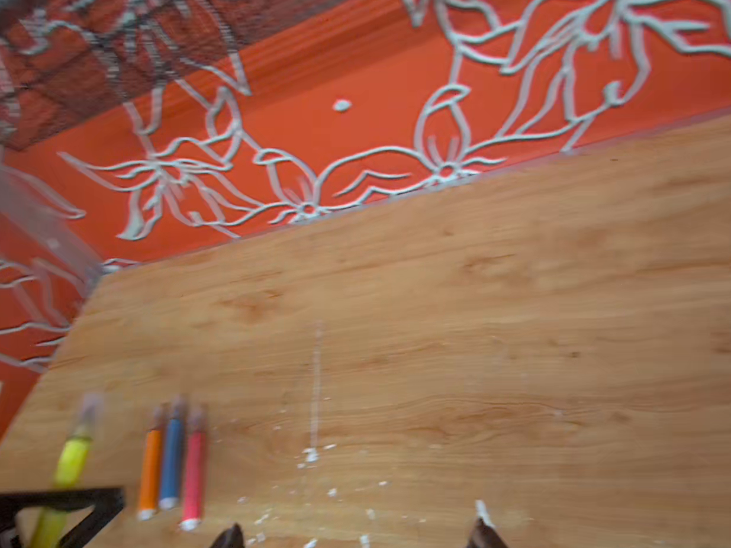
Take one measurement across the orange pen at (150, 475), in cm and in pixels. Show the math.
True span: about 13.5 cm
Edge pixels: (146, 519), (158, 407)
Span in pixels = sqrt((158 - 146)^2 + (519 - 407)^2) = 113 px
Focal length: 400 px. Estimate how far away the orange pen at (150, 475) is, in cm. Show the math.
Depth = focal length * true span / span in pixels = 400 * 13.5 / 113 = 47.8 cm
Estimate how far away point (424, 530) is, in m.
0.328
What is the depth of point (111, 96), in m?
0.563
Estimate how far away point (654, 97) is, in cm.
48.2
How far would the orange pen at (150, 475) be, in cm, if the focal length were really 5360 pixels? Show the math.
Depth = focal length * true span / span in pixels = 5360 * 13.5 / 113 = 640.4 cm
